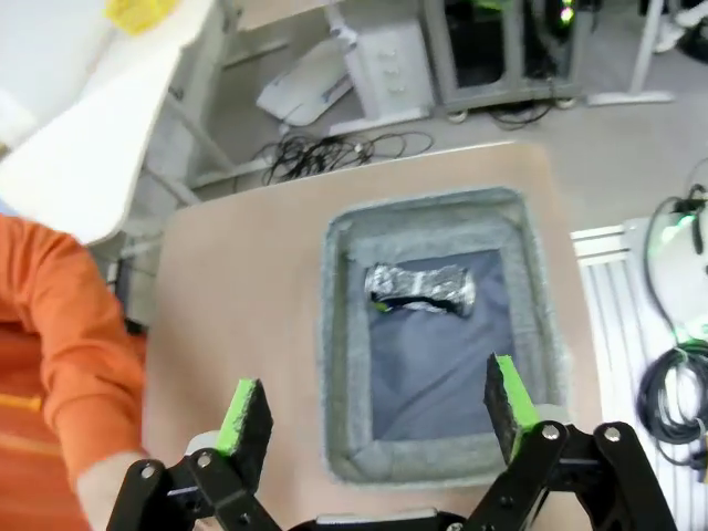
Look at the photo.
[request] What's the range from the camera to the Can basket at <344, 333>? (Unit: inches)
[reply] Its depth is about 17.6 in.
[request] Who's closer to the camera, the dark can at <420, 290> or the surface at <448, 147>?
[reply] The dark can at <420, 290> is the nearer one.
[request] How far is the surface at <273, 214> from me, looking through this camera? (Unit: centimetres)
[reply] Roughly 57.0 cm from the viewpoint.
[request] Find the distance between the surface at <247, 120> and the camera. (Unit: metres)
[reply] 2.046 m, roughly.
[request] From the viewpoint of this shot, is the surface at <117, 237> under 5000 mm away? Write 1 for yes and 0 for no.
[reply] 1
